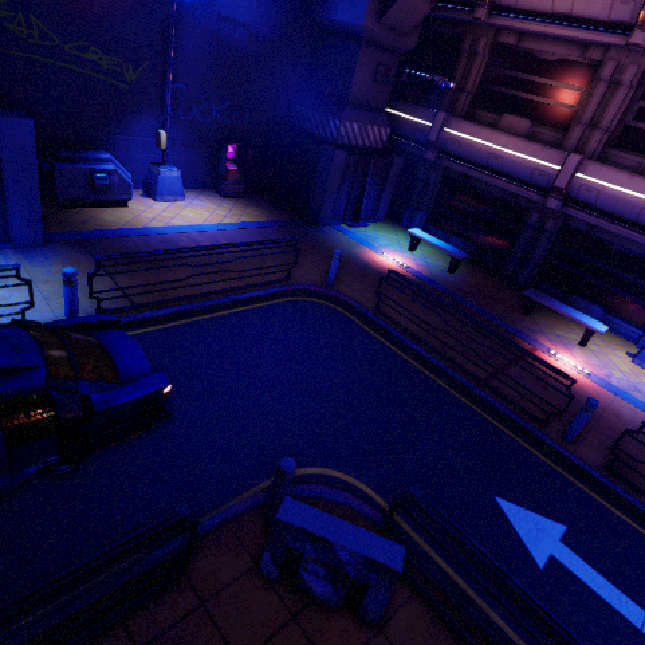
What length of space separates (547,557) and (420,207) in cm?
1456

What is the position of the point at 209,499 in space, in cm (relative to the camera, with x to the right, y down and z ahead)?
(-153, 241, 595)

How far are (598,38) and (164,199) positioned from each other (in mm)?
14101

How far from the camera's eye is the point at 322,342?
32.3 ft

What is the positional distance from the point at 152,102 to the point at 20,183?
6.08m

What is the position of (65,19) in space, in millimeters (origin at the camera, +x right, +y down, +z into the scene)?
(-6672, -7882, 11179)

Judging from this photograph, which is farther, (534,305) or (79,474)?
(534,305)

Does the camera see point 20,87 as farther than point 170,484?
Yes

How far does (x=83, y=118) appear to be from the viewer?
41.5ft

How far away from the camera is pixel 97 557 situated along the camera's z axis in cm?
366

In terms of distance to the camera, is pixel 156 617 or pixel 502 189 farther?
pixel 502 189

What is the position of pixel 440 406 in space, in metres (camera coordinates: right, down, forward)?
(2.46, 1.74, 8.86)

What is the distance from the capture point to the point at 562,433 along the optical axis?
861 centimetres

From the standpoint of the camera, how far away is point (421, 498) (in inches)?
196

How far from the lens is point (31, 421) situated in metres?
4.68

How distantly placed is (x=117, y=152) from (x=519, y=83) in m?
13.8

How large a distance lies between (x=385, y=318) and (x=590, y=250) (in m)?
8.41

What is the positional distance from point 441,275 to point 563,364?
497 centimetres

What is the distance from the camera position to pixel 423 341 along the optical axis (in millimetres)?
10482

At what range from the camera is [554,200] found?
1366 cm

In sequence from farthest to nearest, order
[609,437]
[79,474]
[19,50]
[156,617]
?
[19,50] > [609,437] > [79,474] > [156,617]

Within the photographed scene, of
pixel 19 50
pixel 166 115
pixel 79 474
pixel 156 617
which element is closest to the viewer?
pixel 156 617

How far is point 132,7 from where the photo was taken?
12.0m
